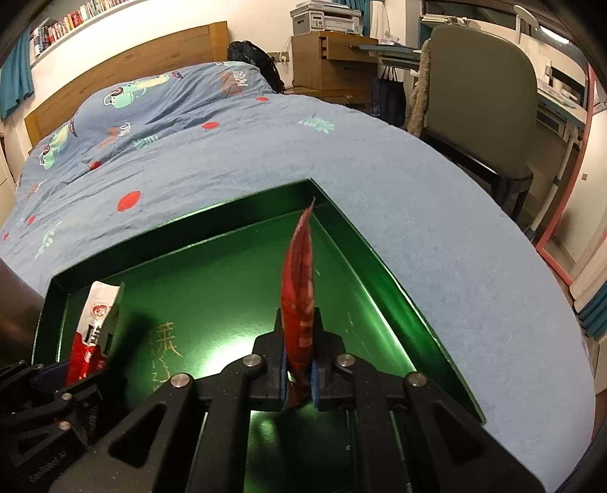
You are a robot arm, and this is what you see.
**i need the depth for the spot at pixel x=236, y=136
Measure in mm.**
Around 377 millimeters.

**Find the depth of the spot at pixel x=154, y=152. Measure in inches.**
15 inches.

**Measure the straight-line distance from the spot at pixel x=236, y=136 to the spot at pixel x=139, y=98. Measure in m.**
I get 0.72 meters.

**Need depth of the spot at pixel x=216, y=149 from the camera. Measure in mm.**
It's roughly 338 millimeters from the lens.

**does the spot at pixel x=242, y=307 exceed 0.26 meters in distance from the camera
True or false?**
false

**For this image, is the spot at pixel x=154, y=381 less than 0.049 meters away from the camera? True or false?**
false

